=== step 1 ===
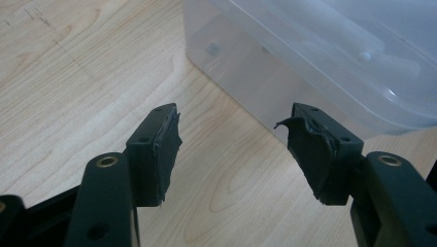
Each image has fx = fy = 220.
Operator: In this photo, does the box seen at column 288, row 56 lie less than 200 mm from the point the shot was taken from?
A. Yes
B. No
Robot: A
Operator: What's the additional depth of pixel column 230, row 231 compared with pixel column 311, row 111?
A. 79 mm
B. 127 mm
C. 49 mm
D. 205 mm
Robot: A
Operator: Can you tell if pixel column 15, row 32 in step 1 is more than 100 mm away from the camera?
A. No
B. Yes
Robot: B
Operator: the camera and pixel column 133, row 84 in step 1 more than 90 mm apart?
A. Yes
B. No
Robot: A
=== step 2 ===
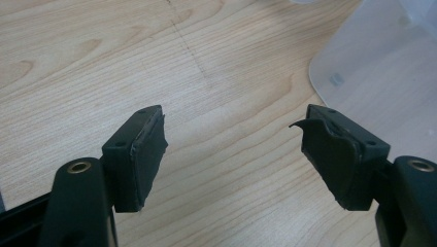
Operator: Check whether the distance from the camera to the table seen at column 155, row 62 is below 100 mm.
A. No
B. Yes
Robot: A
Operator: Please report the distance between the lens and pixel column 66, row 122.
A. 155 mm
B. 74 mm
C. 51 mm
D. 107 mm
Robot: A
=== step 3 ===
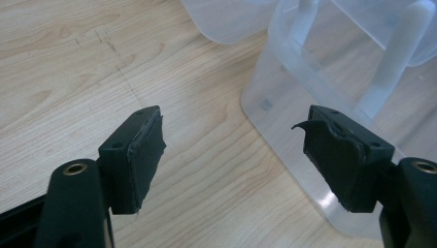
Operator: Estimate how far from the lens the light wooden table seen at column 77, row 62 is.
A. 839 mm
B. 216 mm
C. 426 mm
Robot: B
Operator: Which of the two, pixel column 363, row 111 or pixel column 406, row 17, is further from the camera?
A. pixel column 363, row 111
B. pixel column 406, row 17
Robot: A
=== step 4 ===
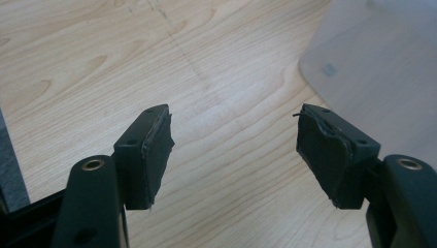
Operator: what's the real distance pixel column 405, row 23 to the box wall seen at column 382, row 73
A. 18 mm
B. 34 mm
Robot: B
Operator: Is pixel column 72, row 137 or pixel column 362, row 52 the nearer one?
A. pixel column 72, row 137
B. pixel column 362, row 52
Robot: B
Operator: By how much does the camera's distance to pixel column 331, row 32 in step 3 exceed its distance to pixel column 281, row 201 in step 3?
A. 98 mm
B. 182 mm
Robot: A
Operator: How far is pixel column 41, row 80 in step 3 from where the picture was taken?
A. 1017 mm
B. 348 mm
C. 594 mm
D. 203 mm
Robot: D
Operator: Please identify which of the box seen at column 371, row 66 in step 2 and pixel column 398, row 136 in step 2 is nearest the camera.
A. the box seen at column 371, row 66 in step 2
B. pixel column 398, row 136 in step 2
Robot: A
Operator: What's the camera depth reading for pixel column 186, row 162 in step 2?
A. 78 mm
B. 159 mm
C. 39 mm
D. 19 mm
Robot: B
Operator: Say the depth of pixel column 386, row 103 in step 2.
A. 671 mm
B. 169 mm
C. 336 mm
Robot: B
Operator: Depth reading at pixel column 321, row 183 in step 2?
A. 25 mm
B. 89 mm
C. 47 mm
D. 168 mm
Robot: D
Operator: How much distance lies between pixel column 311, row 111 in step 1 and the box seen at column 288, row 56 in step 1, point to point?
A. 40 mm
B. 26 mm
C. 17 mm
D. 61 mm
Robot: A
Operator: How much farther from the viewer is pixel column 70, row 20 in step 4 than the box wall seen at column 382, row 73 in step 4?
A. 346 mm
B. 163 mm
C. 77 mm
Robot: C
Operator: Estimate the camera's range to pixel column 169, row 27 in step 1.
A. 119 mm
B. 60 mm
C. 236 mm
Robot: C
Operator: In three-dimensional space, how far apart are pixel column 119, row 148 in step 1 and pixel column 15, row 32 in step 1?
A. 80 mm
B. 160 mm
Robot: B
